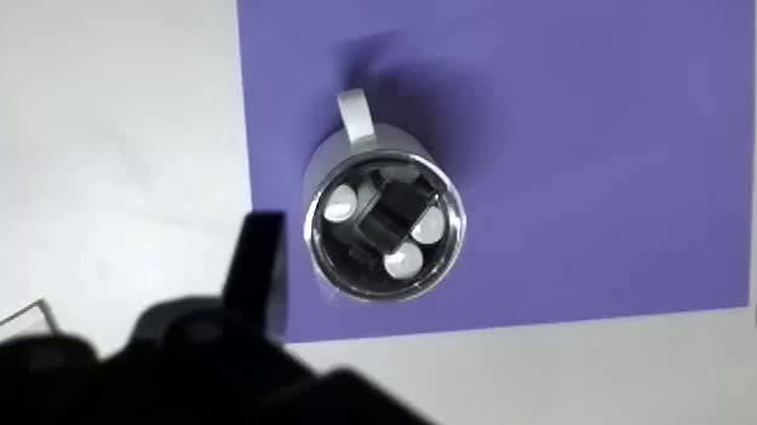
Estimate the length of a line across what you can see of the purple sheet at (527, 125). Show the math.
Physical size ≈ 32.6 cm
Edges: (248, 141), (752, 113)
Size in pixels = √((752 − 248)² + (141 − 113)²) = 505 px
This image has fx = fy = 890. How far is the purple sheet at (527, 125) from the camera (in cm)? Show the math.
Distance = focal length × physical size / size in pixels = 890 × 32.6 / 505 = 57.5 cm
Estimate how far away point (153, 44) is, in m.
0.538
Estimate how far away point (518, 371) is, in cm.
60.2
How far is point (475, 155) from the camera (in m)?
0.568
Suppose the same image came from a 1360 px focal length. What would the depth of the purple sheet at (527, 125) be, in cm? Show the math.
Distance = focal length × physical size / size in pixels = 1360 × 32.6 / 505 = 87.8 cm
